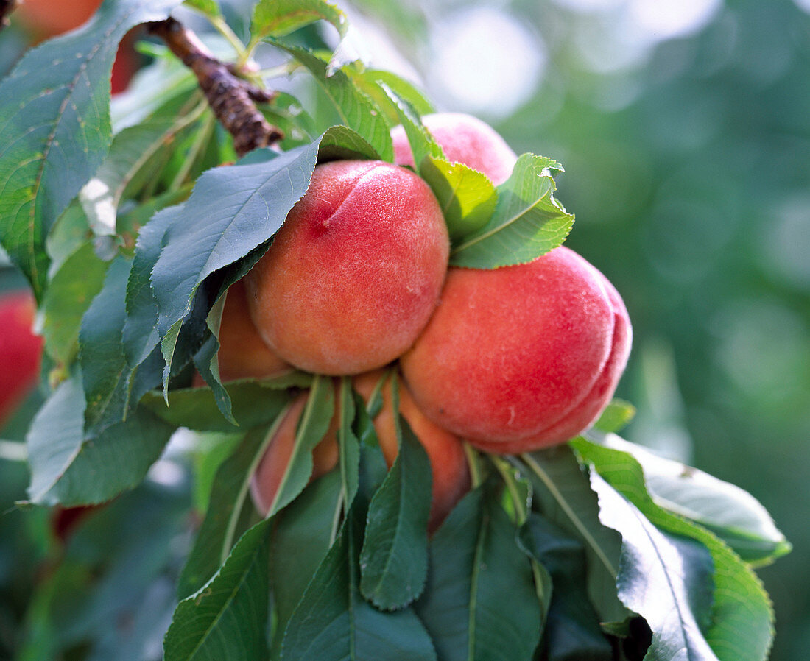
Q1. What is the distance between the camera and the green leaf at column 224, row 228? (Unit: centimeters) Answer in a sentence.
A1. In camera coordinates, the green leaf at column 224, row 228 has a depth of 29.5 centimeters.

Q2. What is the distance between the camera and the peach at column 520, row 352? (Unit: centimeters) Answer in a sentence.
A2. In camera coordinates, the peach at column 520, row 352 has a depth of 33.3 centimeters.

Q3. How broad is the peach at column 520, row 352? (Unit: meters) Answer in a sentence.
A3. The real-world width of the peach at column 520, row 352 is close to 0.079 meters.

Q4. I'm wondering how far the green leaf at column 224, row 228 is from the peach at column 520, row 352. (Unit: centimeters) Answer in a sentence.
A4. The actual distance between the peach at column 520, row 352 and the green leaf at column 224, row 228 is close to 10.8 centimeters.

